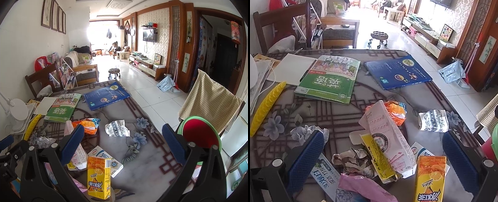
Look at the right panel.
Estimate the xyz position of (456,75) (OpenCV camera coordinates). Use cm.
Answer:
(134.1, -40.2, 208.3)

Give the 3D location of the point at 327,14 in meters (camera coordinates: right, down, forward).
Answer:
(-0.963, -1.712, 2.485)

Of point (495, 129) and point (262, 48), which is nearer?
point (495, 129)

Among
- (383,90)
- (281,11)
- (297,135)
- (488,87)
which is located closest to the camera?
(297,135)

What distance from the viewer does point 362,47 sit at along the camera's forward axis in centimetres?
245.1

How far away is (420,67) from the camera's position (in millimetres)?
656

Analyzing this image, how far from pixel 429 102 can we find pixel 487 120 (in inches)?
19.77

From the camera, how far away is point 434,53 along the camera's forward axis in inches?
99.69

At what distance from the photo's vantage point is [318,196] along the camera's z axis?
0.240 metres

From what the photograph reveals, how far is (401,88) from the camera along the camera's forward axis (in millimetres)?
535

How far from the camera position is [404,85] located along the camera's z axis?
1.776ft

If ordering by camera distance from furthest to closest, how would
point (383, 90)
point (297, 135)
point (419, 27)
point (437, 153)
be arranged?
point (419, 27)
point (383, 90)
point (437, 153)
point (297, 135)

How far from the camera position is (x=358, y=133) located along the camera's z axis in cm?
37.2

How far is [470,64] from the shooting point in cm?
190.8

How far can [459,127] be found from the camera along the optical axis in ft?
1.419

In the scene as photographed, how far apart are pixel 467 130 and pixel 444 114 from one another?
14.9 cm

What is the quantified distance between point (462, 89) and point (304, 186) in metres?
2.394

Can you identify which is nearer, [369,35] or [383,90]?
[383,90]

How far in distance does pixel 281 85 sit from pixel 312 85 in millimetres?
109

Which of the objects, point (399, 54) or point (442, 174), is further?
point (399, 54)

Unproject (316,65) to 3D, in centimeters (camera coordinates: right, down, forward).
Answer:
(-22.8, -13.6, 53.4)

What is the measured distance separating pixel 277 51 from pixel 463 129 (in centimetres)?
90.1

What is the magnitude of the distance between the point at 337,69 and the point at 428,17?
345.3cm
